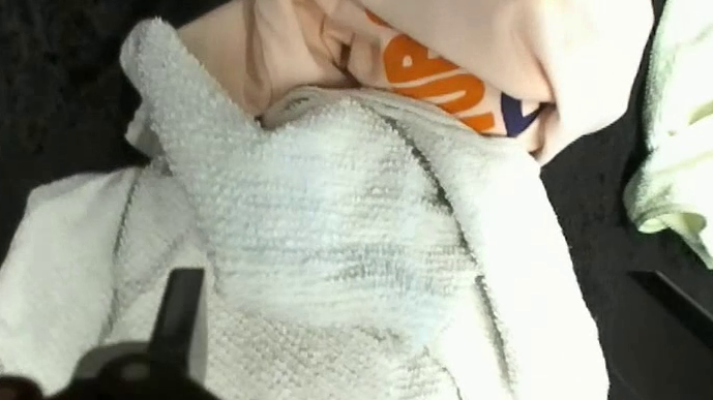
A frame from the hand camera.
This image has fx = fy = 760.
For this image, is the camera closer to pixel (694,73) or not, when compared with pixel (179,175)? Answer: no
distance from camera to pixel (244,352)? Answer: 310 mm
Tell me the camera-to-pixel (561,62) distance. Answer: 342 mm
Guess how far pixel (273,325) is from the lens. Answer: 309 mm
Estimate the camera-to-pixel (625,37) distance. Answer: 367 mm
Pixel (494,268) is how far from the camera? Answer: 345 mm
